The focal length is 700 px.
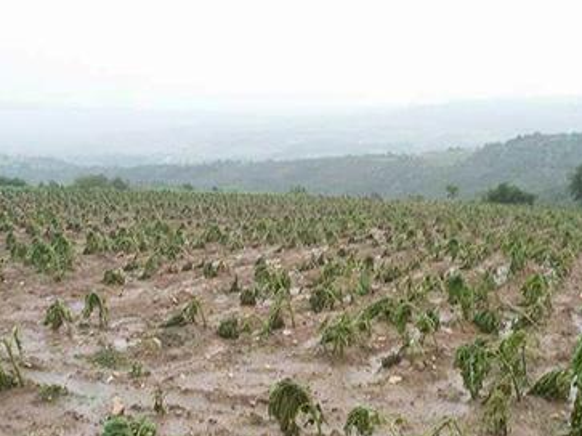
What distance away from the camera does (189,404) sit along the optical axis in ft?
25.6

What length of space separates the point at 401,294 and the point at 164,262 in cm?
732

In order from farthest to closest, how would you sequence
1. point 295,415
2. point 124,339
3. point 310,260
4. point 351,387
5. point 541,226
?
1. point 541,226
2. point 310,260
3. point 124,339
4. point 351,387
5. point 295,415

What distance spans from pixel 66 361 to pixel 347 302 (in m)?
5.42

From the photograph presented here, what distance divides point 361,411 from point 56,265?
10.4 m

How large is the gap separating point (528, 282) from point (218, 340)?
556 centimetres

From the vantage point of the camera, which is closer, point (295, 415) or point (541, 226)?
point (295, 415)

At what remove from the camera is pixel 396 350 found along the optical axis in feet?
32.1

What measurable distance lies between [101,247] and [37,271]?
146 inches

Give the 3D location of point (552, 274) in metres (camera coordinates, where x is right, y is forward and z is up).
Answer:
(5.63, 14.96, -1.23)

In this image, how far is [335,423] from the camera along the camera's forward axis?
725 centimetres

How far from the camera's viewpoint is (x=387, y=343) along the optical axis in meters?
10.1

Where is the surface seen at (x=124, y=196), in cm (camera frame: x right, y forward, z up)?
(-1013, 4313, 130)

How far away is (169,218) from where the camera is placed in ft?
99.4

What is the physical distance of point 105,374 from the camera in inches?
344

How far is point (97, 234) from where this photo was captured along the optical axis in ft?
73.3

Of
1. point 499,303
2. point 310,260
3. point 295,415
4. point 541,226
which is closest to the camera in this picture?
point 295,415

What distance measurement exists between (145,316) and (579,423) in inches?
290

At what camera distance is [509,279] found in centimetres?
1571

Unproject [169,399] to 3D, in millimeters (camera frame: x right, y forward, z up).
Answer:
(-1374, 7943, -2057)

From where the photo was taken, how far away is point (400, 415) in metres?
7.49

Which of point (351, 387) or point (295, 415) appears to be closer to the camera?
point (295, 415)

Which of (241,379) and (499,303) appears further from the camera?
(499,303)
